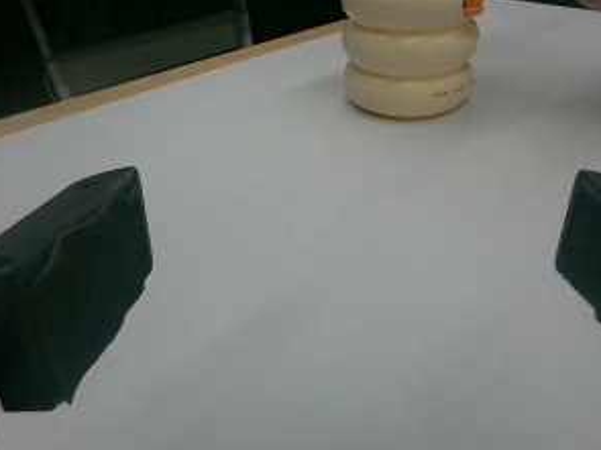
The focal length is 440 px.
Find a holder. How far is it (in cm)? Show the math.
Pixel: (412, 47)
Endpoints: (343, 40), (477, 40)
Span in pixels = 477 − 343 = 134 px
True span ≈ 9.7 cm
Depth = focal length × true span ÷ span in pixels = 440 × 9.7 ÷ 134 = 31.9 cm
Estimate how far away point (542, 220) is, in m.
0.239
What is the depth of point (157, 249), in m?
0.235
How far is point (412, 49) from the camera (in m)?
0.306
